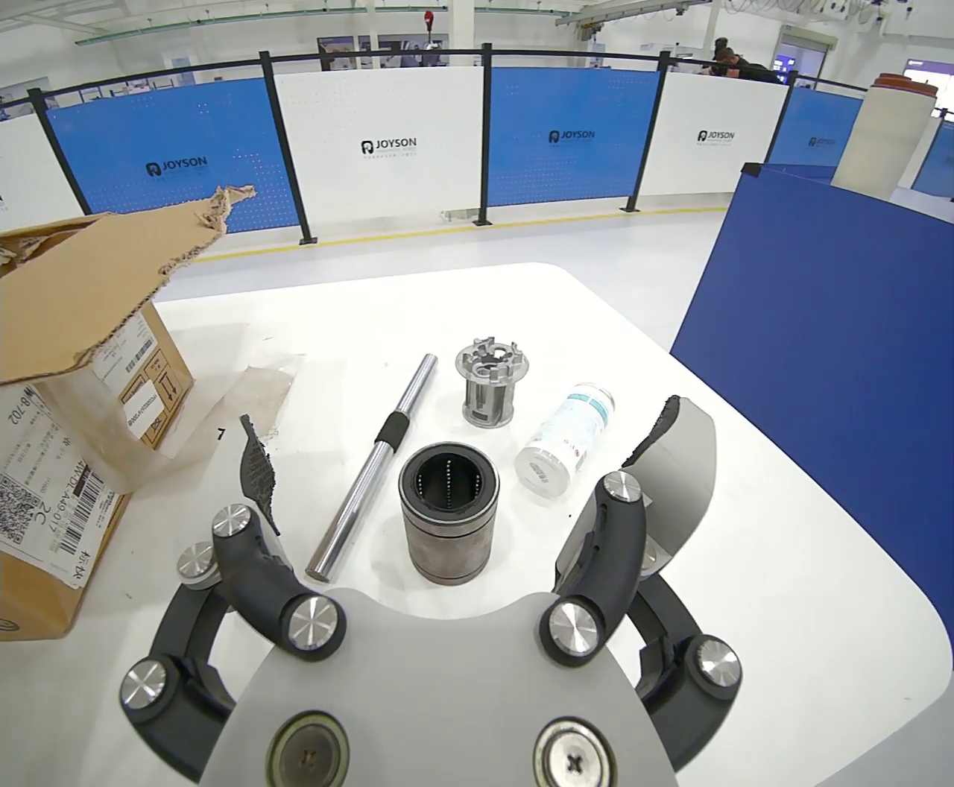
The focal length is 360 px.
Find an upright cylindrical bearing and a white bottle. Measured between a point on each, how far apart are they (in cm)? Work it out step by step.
Upright cylindrical bearing: at (447, 521), depth ≈ 16.1 cm
White bottle: at (566, 440), depth ≈ 23.2 cm
Offset across the image ≈ 7.9 cm
Depth offset = 23.2 - 16.1 = 7.1 cm
Total distance = √(offset across the image² + depth offset²) = √(7.9² + 7.1²) = 10.6 cm
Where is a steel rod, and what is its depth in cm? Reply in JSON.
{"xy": [376, 465], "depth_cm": 25.7}
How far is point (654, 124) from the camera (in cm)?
286.7
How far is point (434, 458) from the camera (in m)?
0.185
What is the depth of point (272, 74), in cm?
208.0
